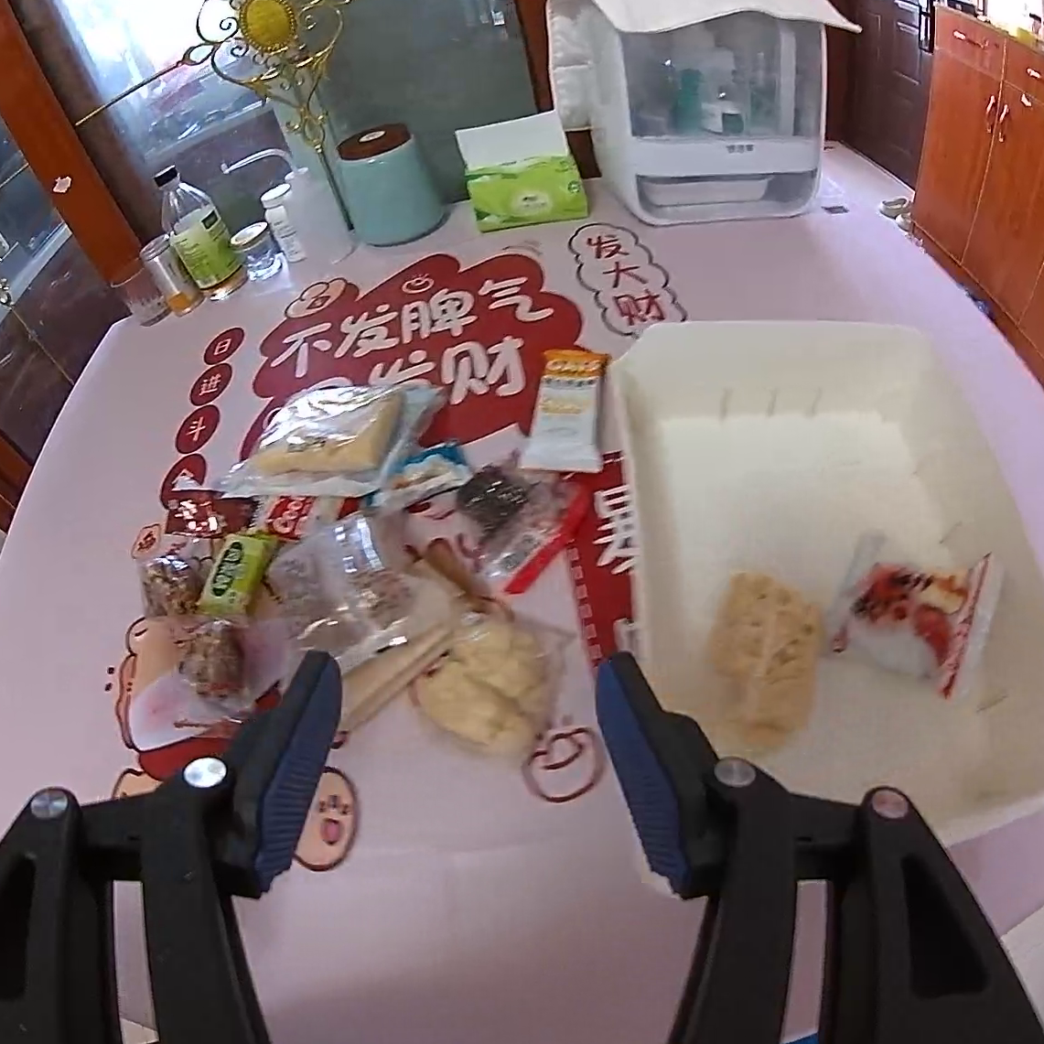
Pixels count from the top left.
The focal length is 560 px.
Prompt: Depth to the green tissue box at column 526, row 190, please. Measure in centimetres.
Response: 54.0cm

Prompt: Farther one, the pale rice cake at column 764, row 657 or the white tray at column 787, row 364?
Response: The white tray

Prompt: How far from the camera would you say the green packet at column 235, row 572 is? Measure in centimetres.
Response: 37.7cm

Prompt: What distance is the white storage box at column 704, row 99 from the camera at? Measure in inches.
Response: 16.0in

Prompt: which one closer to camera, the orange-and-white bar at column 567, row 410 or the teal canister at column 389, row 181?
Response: The orange-and-white bar

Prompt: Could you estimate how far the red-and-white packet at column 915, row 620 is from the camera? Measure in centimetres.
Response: 22.2cm

